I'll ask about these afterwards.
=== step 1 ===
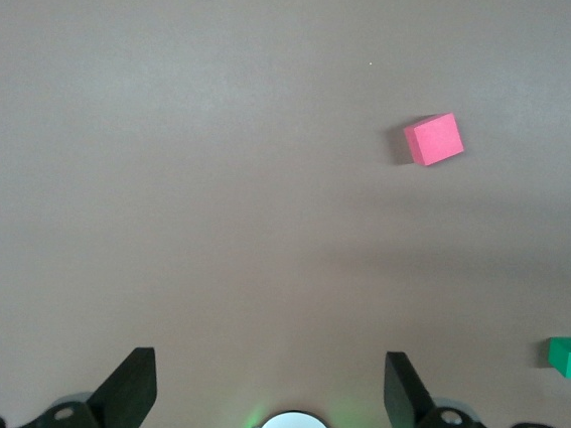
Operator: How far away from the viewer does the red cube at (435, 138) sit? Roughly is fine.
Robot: 567 mm
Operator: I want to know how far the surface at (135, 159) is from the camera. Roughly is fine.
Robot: 657 mm
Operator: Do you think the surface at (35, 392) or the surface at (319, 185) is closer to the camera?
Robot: the surface at (319, 185)
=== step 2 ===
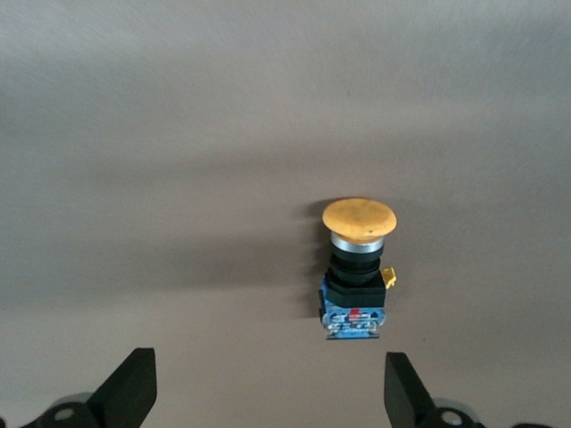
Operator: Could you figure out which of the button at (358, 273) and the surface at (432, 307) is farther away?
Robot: the surface at (432, 307)
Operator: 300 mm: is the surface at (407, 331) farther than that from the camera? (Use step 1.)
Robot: yes
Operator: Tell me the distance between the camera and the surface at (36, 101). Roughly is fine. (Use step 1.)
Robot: 647 mm
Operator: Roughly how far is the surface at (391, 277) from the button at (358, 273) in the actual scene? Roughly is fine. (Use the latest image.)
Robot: 22 mm
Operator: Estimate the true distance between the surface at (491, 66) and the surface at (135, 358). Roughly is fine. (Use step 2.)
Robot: 206 mm
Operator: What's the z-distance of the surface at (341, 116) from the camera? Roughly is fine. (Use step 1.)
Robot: 623 mm
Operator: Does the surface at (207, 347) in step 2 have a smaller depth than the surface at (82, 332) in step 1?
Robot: yes
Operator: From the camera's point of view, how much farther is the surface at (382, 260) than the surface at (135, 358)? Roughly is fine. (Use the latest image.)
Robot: 98 mm
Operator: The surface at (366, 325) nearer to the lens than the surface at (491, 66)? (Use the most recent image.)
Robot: no
